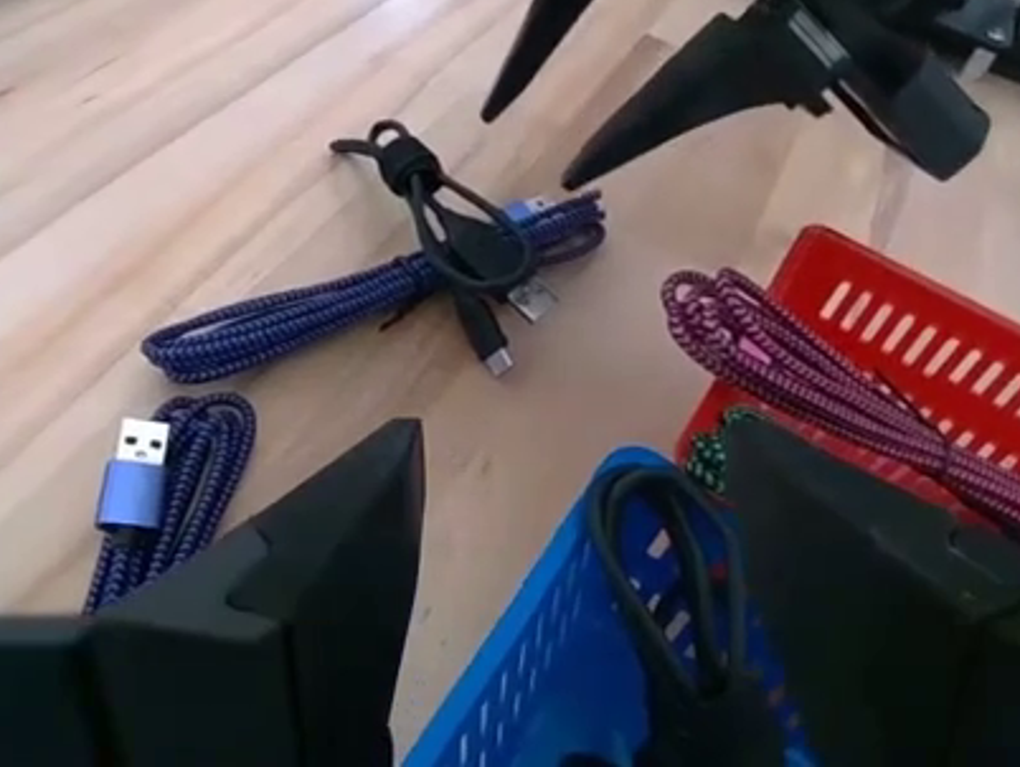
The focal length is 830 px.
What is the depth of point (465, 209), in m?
0.31
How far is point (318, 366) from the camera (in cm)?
25.6
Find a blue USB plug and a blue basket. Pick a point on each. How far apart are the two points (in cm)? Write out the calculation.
Blue USB plug: pixel (135, 473), depth ≈ 20.4 cm
Blue basket: pixel (582, 699), depth ≈ 20.2 cm
Difference in the image plane ≈ 12.4 cm
Depth difference = 20.4 − 20.2 = 0.2 cm
Total distance = √(difference in the image plane² + depth difference²) = √(12.4² + 0.2²) = 12.4 cm
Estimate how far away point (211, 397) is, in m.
0.23
